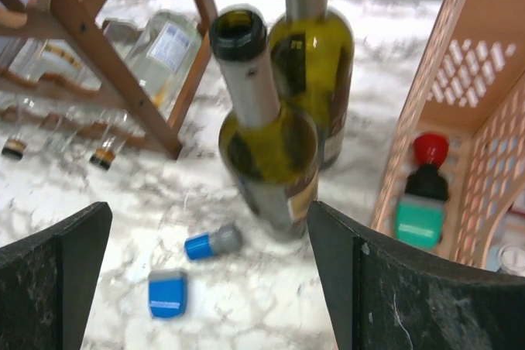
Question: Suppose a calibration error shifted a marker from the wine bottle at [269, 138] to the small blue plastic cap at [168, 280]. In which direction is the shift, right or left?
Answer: left

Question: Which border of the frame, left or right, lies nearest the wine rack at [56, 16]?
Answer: left

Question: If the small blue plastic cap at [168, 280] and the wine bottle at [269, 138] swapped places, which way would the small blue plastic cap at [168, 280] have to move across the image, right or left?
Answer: right

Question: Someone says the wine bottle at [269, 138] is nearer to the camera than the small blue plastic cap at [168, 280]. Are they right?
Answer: yes

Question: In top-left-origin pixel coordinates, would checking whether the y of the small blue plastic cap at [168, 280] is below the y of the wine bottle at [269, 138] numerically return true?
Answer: no

